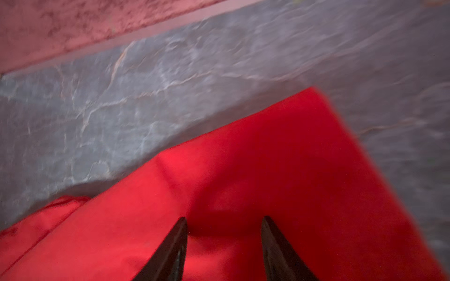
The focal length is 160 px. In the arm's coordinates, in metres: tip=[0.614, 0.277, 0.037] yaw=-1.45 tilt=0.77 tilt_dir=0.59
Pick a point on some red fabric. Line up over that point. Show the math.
Red fabric: at (364, 238)
Going straight down, the gripper lands at: (222, 226)
Error right in the picture ≈ 0.073 m
Error up in the picture ≈ 0.000 m
Picture right, in the arm's axes = (cos(yaw), sin(yaw)) = (cos(-1.45), sin(-1.45)) = (0.121, -0.993)
Picture up, in the arm's axes = (-sin(yaw), cos(yaw)) = (0.993, 0.121)
Move = error right × picture right + error up × picture up = 0.073 × (0.121, -0.993) + 0.000 × (0.993, 0.121) = (0.009, -0.072) m
Goal = tip + move = (0.614, 0.277) + (0.009, -0.072) = (0.623, 0.205) m
Length of the move = √(0.009² + (-0.072)²) = 0.073 m
Lined up already (within 0.02 m)? 0.073 ≥ 0.02, so no
